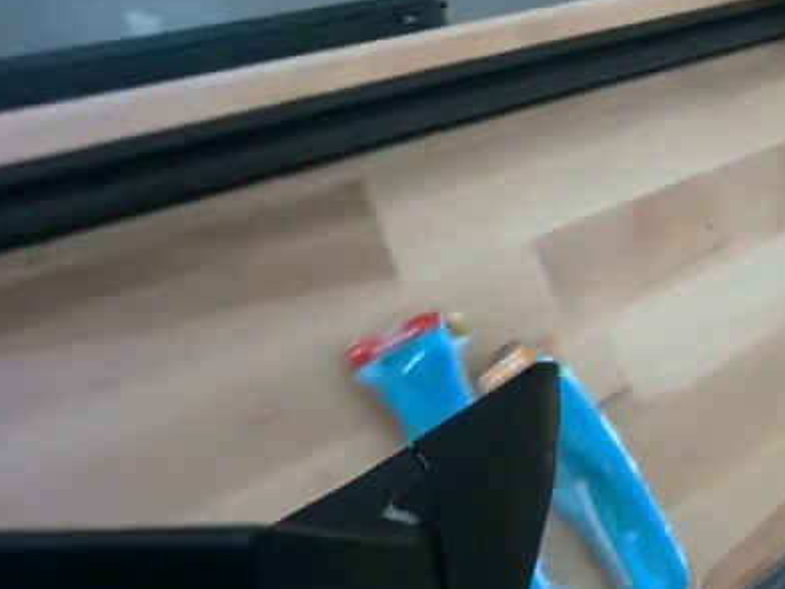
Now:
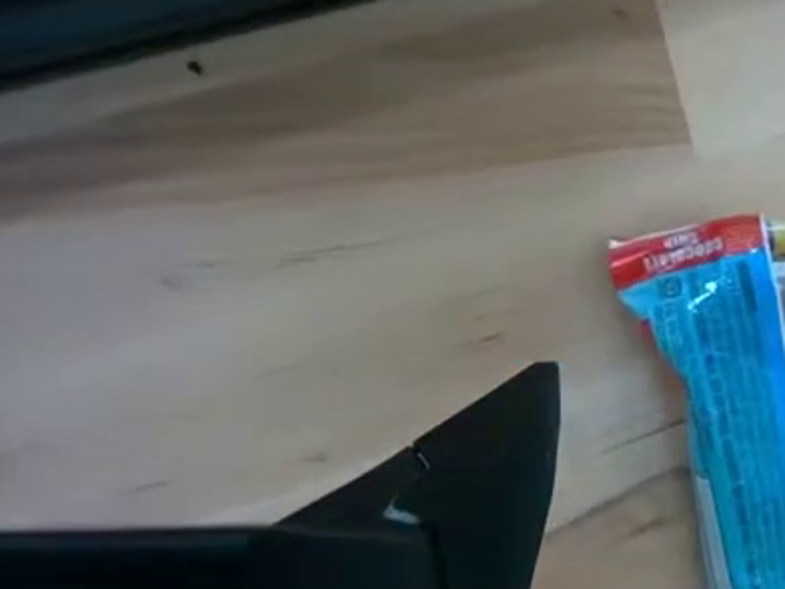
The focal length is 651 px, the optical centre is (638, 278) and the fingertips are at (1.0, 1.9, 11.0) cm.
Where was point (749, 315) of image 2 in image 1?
[441, 373]
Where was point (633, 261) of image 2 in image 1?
[363, 351]
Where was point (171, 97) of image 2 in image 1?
[9, 281]
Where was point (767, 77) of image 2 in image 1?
[447, 232]
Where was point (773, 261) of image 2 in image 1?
[453, 337]
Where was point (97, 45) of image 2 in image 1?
out of view
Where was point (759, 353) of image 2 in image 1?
[450, 395]
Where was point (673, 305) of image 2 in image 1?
[390, 375]
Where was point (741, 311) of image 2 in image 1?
[436, 371]
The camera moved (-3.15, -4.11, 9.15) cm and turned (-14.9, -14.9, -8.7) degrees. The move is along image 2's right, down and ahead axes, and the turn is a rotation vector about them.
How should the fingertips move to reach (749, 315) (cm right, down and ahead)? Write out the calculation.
In image 1: (441, 373)
Lens distortion: small
Without the rotation = (441, 373) rotated by (14.9, 14.9, 8.7) degrees = (617, 185)
Parallax in x = 617 - 749 = -132 px
Pixels from centre = 617 - 638 = -21 px
Depth = (focal length · move right - pixels from centre · move ahead) / parallax = (651 · (-3.15) - (-21) · 9.15) / (-132) = (-2050.65 - (-192.15)) / (-132) = -1858.5 / (-132) = 14.1 cm
Right of the camera = (x - centre x) · depth / focal length = (749 - 638) · 14.1 / 651 = 2.4 cm
Down from the camera = (y - centre y) · depth / focal length = (315 - 278) · 14.1 / 651 = 0.8 cm
Offset = (right, down, depth) - fingertips = (2.4, 0.8, 14.1) - (1.0, 1.9, 11.0) = (1.4, -1.1, 3.1) cm
Would the fingertips close on that exact spot? no
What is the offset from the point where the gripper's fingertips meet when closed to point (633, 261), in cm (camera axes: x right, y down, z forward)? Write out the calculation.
In image 1: (363, 351)
Lens distortion: small
Without the rotation = (363, 351) rotated by (14.9, 14.9, 8.7) degrees = (550, 154)
Parallax in y = 154 - 261 = -107 px
Pixels from centre = 154 - 278 = -124 px
Depth = (focal length · move down - pixels from centre · move ahead) / parallax = (651 · (-4.11) - (-124) · 9.15) / (-107) = (-2675.61 - (-1134.6)) / (-107) = -1541.01 / (-107) = 14.4 cm
Right of the camera = (x - centre x) · depth / focal length = (633 - 638) · 14.4 / 651 = -0.1 cm
Down from the camera = (y - centre y) · depth / focal length = (261 - 278) · 14.4 / 651 = -0.4 cm
Offset = (right, down, depth) - fingertips = (-0.1, -0.4, 14.4) - (1.0, 1.9, 11.0) = (-1.1, -2.3, 3.4) cm
Would the fingertips close on that exact spot? no
